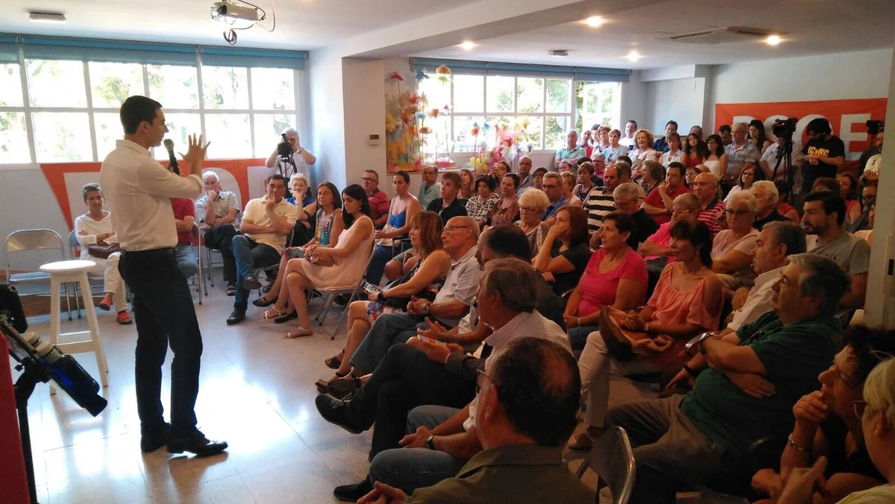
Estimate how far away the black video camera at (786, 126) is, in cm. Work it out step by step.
Edges: (770, 127), (796, 127)
Real size ≈ 28.9 cm
Size in pixels = 796 - 770 = 26 px
Focal length ≈ 610 px
Distance = focal length · real size / size in pixels = 610 · 28.9 / 26 = 678.0 cm
